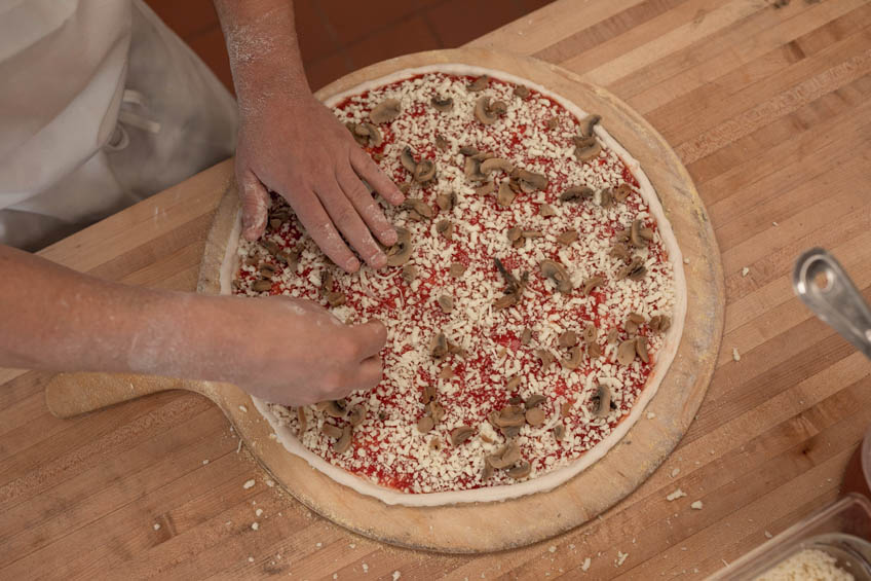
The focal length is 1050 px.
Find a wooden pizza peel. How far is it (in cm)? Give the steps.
Location: (513, 511)
Endpoints: (55, 413), (718, 269)
Span in pixels = sqrt((718 - 55)^2 + (413 - 269)^2) = 678 px
True span ≈ 61.9 cm
Distance = focal length * true span / span in pixels = 1050 * 61.9 / 678 = 95.9 cm
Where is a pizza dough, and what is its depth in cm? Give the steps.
Location: (537, 472)
Endpoints: (406, 501), (607, 135)
Span in pixels = sqrt((607 - 406)^2 + (501 - 135)^2) = 418 px
True span ≈ 37.8 cm
Distance = focal length * true span / span in pixels = 1050 * 37.8 / 418 = 95.0 cm
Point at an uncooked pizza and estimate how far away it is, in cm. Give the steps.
Location: (484, 293)
Endpoints: (438, 503), (530, 83)
Span in pixels = sqrt((530 - 438)^2 + (503 - 83)^2) = 430 px
True span ≈ 39.8 cm
Distance = focal length * true span / span in pixels = 1050 * 39.8 / 430 = 97.2 cm
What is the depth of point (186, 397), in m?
0.986
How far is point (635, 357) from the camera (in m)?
0.955
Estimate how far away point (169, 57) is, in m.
1.026
